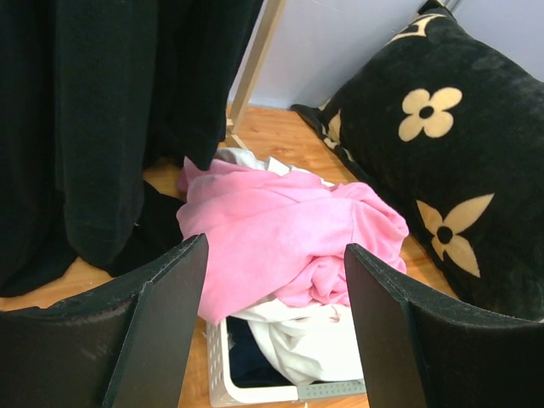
point (388,123) depth estimate = 64 centimetres
spatial distance point (159,272) to point (274,263) = 18 centimetres
distance from camera to point (512,99) = 53 centimetres
Euclidean point (507,127)–point (388,123) = 19 centimetres
line length point (240,179) to point (512,99) = 48 centimetres
farther object (point (377,127) | point (159,272)) = point (377,127)
depth to point (240,179) = 34 centimetres
measured depth of point (507,127) = 51 centimetres
